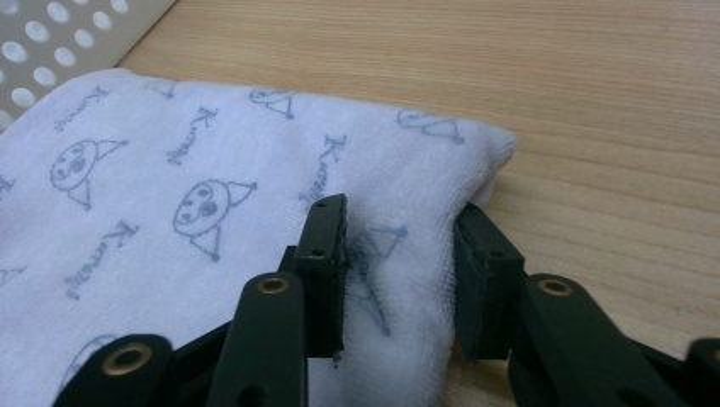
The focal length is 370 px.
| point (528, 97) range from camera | 132 millimetres. |
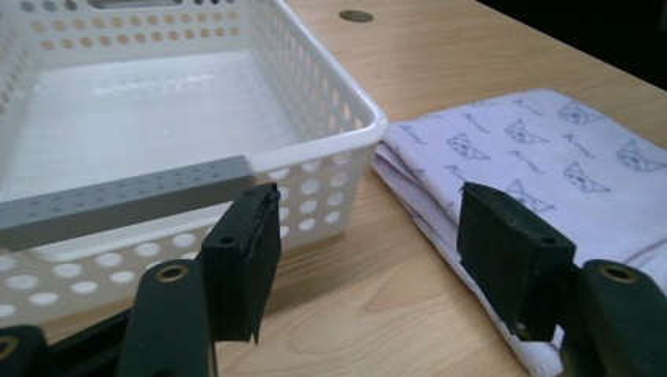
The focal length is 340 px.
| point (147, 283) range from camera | 63 millimetres. |
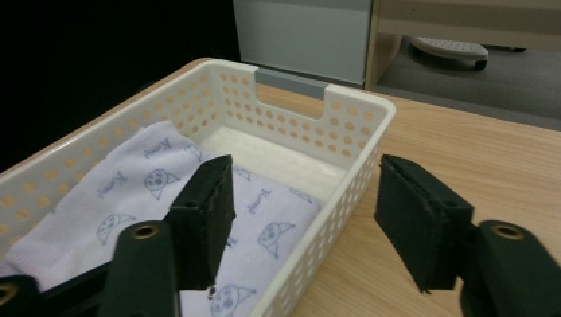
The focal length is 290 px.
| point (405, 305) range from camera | 196 millimetres. |
